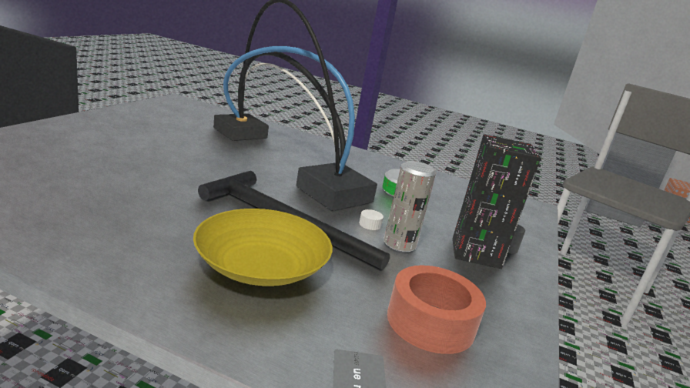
Need the closer of pixel 355,334 and the cap at pixel 371,219 to the camera.
pixel 355,334
Which is farther out, the bowl at pixel 262,246 or pixel 678,321?
pixel 678,321
Measure how far the bowl at pixel 262,246 and pixel 216,158 are from each other. Give it in inches.
approx. 13.5 inches
How far from the camera would you say the can at pixel 409,205 is in inches?
approx. 28.8 inches
Range to pixel 604,335 in inches?
approx. 74.0 inches
Tell which is farther away: pixel 52,376 or pixel 216,158.
pixel 52,376
